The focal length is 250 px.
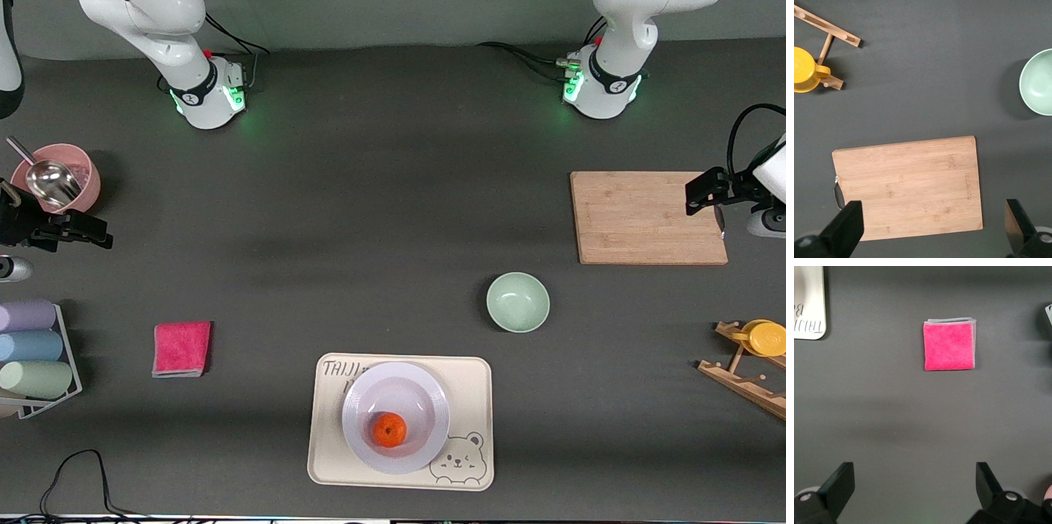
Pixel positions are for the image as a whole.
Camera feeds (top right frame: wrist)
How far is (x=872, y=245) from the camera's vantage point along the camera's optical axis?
0.65 metres

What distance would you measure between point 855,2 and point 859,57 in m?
0.11

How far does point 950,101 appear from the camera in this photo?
54.4cm

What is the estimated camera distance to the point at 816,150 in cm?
60.2

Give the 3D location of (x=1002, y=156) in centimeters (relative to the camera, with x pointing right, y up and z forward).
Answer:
(18.7, -6.5, 56.1)

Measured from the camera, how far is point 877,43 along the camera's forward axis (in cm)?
53.2

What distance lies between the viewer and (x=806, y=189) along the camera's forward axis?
24.70 inches

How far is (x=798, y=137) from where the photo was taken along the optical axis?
0.60 m

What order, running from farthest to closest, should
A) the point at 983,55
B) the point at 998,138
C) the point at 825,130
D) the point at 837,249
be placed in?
the point at 825,130
the point at 998,138
the point at 983,55
the point at 837,249

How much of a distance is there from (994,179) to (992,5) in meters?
0.39

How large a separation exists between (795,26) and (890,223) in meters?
0.49

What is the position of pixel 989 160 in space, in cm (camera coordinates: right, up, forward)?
(15.7, -7.4, 56.6)

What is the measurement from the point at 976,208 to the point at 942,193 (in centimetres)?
9.3

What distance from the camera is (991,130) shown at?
550 mm

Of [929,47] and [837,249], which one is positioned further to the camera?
[929,47]

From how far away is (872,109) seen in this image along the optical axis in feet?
1.86

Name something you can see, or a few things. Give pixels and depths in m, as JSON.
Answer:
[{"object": "board", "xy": [909, 187], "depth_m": 0.587}]

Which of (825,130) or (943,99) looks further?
(825,130)
